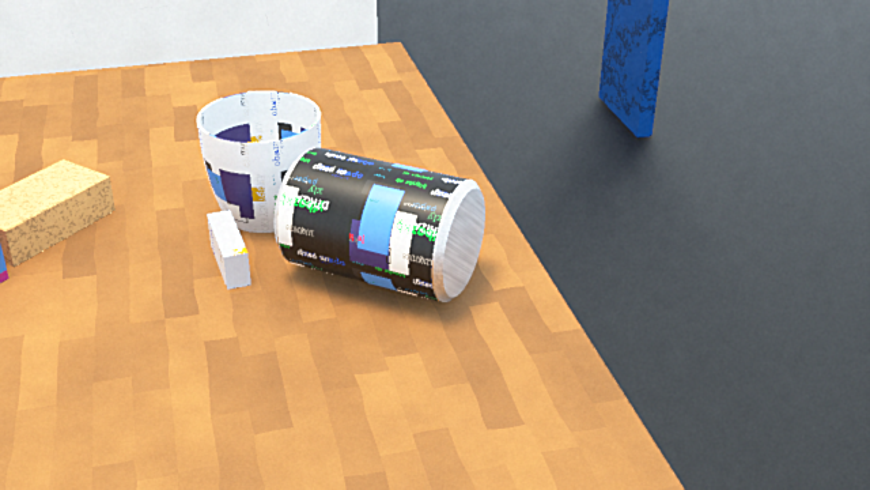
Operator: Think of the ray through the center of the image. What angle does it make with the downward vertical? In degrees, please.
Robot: 58°
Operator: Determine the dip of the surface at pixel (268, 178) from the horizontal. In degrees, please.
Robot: 85°
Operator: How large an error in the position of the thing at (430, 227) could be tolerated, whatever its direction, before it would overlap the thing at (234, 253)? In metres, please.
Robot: 0.018 meters
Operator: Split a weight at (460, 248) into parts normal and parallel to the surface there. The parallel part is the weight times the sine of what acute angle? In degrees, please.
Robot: 90°
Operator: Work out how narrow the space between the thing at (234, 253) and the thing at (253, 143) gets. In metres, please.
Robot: 0.008 meters
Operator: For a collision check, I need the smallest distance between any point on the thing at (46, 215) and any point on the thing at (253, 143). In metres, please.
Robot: 0.067 meters
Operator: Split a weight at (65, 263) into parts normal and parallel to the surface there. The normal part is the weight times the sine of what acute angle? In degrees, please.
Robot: 90°
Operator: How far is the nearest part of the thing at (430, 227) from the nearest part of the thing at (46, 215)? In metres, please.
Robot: 0.145 meters
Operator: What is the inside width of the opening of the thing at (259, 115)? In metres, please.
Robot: 0.077 meters
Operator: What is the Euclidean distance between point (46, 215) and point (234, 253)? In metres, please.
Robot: 0.135 meters
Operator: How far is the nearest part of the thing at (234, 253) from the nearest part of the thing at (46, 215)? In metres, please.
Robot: 0.086 meters
